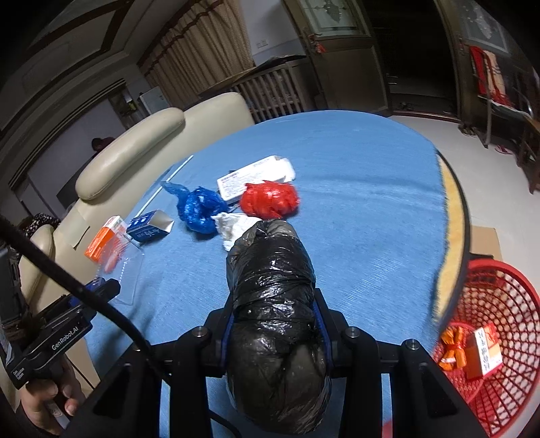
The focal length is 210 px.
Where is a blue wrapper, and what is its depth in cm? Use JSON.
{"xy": [195, 206], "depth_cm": 27.7}
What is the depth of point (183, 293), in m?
0.249
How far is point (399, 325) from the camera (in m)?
0.135
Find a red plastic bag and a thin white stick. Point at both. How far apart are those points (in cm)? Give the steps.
Red plastic bag: at (270, 199), depth ~ 25.1 cm
Thin white stick: at (184, 163), depth ~ 70.3 cm
Gap across the image ~ 40.8 cm
Depth gap = 70.3 - 25.1 = 45.2 cm
Distance = sqrt(gap across the image**2 + depth gap**2) = sqrt(40.8**2 + 45.2**2) = 60.9 cm
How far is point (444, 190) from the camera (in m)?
0.200
